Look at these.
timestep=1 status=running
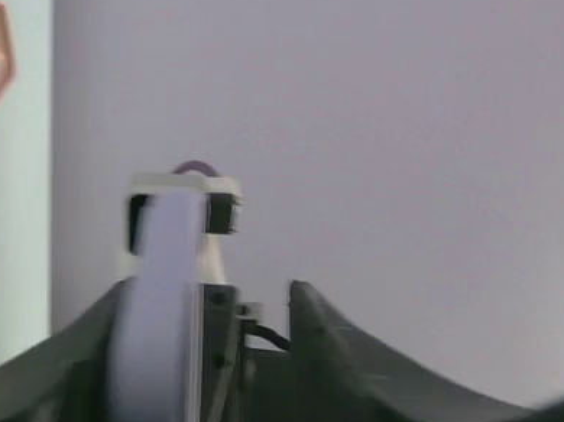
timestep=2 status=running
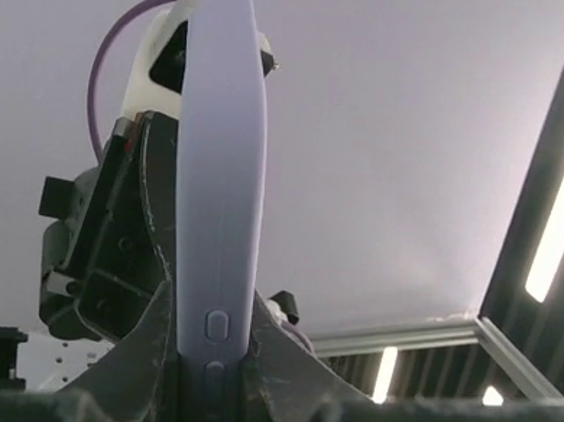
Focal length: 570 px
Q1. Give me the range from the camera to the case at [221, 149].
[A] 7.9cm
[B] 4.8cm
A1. [A] 7.9cm

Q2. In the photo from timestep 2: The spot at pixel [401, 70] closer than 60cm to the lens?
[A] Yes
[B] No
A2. [B] No

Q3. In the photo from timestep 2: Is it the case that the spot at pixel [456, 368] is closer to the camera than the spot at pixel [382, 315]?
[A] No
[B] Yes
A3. [A] No

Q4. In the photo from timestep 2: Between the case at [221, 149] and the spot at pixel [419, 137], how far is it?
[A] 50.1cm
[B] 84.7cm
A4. [B] 84.7cm

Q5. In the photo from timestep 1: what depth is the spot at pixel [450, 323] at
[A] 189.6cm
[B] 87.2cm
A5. [B] 87.2cm

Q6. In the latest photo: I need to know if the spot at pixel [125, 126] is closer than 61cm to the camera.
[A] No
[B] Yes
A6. [B] Yes

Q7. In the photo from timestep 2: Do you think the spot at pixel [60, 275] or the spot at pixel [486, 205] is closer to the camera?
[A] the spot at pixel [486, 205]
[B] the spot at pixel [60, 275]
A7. [B] the spot at pixel [60, 275]

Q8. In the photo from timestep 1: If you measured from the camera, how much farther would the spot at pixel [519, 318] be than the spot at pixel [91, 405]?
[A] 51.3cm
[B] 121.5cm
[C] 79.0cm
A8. [C] 79.0cm

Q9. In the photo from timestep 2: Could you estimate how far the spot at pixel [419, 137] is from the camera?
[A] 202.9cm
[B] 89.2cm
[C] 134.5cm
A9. [B] 89.2cm

